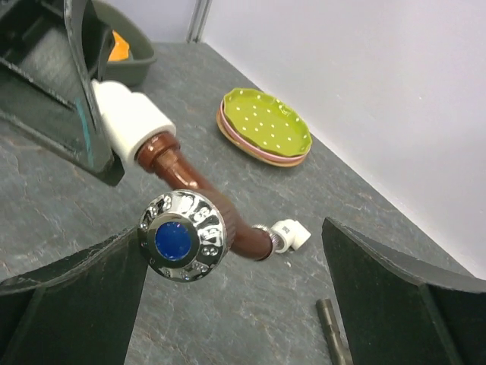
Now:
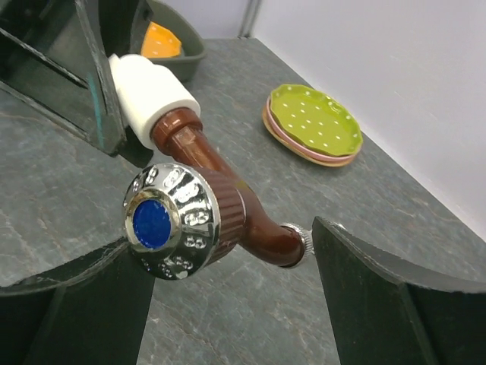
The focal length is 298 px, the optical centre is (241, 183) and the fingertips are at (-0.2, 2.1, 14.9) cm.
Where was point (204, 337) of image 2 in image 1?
[172, 343]
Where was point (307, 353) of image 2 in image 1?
[274, 346]
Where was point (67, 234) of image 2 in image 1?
[13, 251]
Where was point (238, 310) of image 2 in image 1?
[204, 313]
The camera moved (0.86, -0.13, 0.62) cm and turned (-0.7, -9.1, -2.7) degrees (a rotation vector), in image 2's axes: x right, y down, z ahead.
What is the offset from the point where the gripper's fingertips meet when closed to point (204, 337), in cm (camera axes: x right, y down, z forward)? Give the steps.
In image 1: (172, 343)
Lens distortion: small, but the parallax is too slight for a reliable depth
Depth ≈ 30.1 cm
Right of the camera ≈ -3.8 cm
Down from the camera ≈ 15.7 cm
From the fingertips = (right, down, depth) − fingertips = (-3.8, 15.7, 30.1) − (-0.2, 2.1, 14.9) = (-3.6, 13.6, 15.2) cm
Between the fingers? no
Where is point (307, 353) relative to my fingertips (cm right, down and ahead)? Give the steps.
In image 1: (274, 346)
Lens distortion: small
Without the rotation = (274, 346) rotated by (0.7, 9.1, 2.7) degrees = (315, 348)
Shift in x = 315 − 307 = 8 px, too small to triangulate
Depth ≈ 32.2 cm
Right of the camera ≈ 7.2 cm
Down from the camera ≈ 18.6 cm
From the fingertips = (right, down, depth) − fingertips = (7.2, 18.6, 32.2) − (-0.2, 2.1, 14.9) = (7.4, 16.5, 17.3) cm
Between the fingers? no
